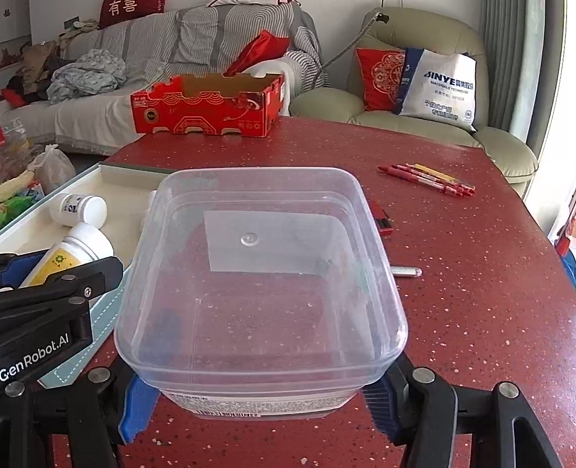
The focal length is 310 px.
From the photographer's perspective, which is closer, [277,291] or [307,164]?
[277,291]

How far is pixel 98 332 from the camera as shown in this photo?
19.1 centimetres

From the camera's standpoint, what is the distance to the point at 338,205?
101mm

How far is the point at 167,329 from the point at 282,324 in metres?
0.03

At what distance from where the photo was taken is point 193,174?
0.11 m

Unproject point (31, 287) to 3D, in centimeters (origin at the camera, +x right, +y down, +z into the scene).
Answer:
(-10.1, 2.2, 9.0)

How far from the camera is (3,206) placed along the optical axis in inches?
18.76

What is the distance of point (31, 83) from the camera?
1.59 meters

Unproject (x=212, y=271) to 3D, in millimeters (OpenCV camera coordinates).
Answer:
(-21, 11, 86)

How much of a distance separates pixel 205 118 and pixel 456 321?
1.761 feet

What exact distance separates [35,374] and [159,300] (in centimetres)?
5.0

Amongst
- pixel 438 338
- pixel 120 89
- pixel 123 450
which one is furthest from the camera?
pixel 120 89

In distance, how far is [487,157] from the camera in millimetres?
581

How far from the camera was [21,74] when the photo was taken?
1.57 meters

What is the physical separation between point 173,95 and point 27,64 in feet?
7.85

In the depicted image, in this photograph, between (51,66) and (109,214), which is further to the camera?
(51,66)

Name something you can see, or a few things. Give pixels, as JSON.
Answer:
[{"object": "clear plastic container", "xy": [258, 271]}]

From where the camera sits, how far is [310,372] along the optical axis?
71 millimetres
